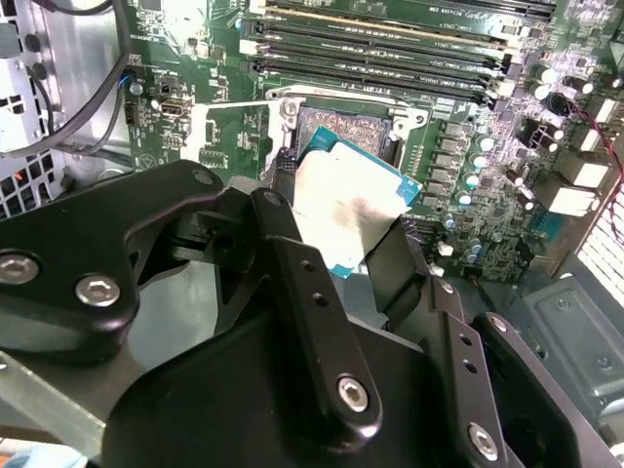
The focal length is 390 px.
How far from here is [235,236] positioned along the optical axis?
0.347ft

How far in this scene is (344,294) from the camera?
0.281 meters

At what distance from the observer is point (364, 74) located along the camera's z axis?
0.233 metres

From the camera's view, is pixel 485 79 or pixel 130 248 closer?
pixel 130 248

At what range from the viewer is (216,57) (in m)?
0.234

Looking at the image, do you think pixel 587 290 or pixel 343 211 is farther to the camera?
pixel 587 290

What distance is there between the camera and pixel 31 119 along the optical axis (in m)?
0.182

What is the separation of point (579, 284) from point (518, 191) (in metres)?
0.071

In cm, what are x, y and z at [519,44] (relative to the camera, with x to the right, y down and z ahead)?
(11.1, -9.9, 20.3)

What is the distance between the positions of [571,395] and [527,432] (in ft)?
0.483

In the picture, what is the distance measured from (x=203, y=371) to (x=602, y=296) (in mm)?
250

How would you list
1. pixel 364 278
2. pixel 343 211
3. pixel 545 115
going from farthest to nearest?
pixel 364 278
pixel 545 115
pixel 343 211

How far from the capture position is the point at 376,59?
0.748ft

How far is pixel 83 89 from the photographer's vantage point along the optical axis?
262 millimetres

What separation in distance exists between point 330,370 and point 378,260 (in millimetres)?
91

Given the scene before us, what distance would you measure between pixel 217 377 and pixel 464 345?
58 millimetres

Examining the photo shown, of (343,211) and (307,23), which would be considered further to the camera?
(307,23)

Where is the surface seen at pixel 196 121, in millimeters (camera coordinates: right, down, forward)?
(-61, -59, 207)

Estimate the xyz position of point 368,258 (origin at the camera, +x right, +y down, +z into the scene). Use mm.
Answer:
(24, 11, 159)

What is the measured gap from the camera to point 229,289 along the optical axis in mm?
106

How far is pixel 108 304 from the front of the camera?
0.200ft

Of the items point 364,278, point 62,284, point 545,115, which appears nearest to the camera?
point 62,284

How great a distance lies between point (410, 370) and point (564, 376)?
17.9 centimetres
